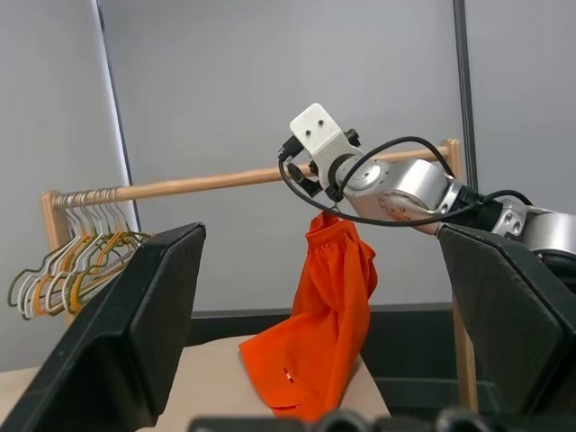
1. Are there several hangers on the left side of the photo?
Yes, a bunch of hangers is on the left side.
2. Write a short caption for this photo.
Robot arm holding up orange fabric by a clothes rack
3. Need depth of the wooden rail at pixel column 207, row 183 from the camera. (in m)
The wooden rail at pixel column 207, row 183 lies at roughly 0.666 m from the camera.
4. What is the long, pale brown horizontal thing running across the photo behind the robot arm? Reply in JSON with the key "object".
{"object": "wooden rail"}
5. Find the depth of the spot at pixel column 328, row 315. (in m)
The z-distance from the camera to the spot at pixel column 328, row 315 is 0.566 m.
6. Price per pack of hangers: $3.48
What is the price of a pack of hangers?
A pack of hangers costs $3.48.
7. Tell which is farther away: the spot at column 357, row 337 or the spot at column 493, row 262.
Of the spot at column 357, row 337 and the spot at column 493, row 262, the more distant from the viewpoint is the spot at column 357, row 337.
